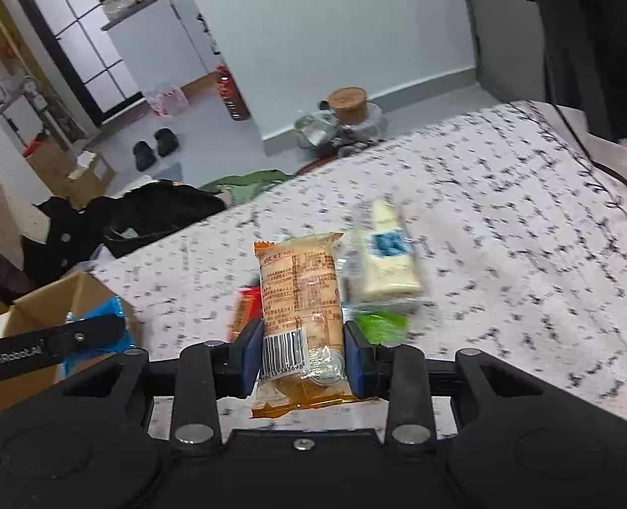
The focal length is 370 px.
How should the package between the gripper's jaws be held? Gently, without crushing its contents
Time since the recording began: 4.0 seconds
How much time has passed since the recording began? 4.0 seconds have passed since the recording began.
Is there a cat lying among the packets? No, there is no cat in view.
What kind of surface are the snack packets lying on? A white cloth with dark patterns
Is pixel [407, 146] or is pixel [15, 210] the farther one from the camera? The more distant is pixel [15, 210].
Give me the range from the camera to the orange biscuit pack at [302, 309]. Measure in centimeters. The orange biscuit pack at [302, 309] sits about 14.0 centimeters away.
